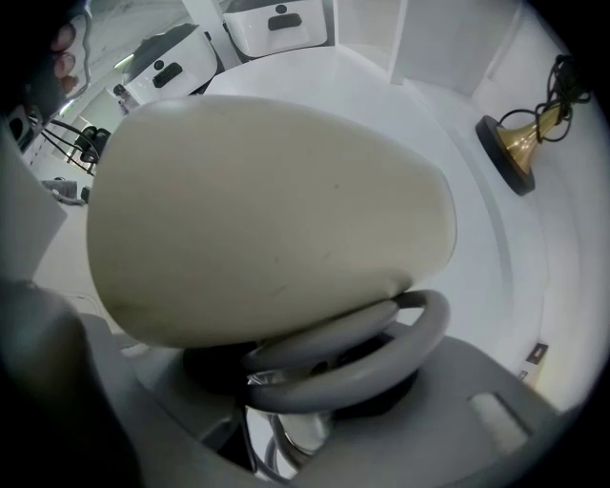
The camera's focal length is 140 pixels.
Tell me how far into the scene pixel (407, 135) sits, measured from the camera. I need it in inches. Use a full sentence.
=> The range from the camera to pixel (407, 135) is 4.7 inches.
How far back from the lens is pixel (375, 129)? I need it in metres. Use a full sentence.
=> In camera coordinates, pixel (375, 129) has a depth of 0.127 metres.
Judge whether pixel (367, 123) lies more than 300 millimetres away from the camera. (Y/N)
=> N
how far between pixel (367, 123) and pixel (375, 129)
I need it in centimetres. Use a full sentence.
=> The actual distance between pixel (367, 123) and pixel (375, 129) is close to 1.2 centimetres.
